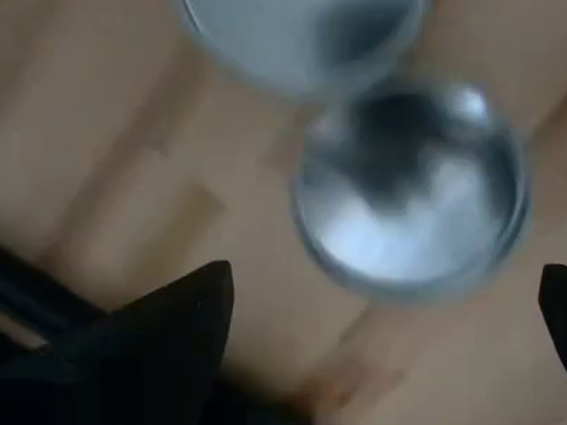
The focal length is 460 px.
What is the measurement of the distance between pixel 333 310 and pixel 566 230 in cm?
13.2

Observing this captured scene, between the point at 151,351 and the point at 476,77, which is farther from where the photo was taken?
the point at 476,77

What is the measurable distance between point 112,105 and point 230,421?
184 millimetres

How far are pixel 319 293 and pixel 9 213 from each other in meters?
0.172

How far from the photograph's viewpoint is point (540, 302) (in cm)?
10.1

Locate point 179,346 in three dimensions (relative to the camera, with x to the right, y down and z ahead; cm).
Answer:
(-1.7, 2.3, 8.2)

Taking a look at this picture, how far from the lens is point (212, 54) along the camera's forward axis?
217 mm

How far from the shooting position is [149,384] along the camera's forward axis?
0.243ft

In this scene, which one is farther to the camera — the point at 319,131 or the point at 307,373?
the point at 307,373

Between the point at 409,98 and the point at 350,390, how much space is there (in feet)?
0.581

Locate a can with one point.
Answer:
[409, 189]

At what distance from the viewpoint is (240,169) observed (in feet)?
0.781

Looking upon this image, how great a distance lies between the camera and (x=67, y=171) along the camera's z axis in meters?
0.254

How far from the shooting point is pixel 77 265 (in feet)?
0.902

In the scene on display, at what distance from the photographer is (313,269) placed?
0.252m

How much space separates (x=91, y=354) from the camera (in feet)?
0.218

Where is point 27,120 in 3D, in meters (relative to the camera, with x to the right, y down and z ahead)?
(-0.125, -0.046, 0.247)

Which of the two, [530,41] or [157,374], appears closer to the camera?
[157,374]
